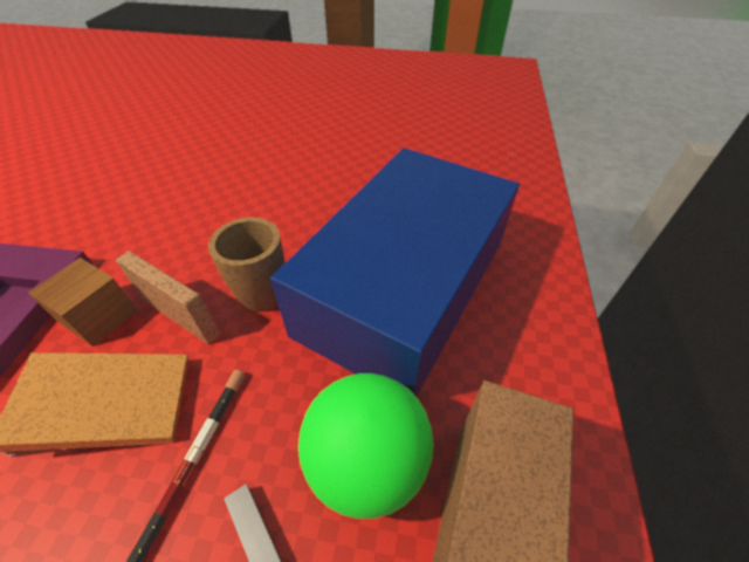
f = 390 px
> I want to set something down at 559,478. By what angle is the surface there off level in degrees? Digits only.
0
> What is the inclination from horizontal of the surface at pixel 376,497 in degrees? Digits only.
62
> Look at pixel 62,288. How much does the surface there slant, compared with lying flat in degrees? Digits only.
0
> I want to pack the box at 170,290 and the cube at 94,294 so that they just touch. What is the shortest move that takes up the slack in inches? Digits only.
0.3
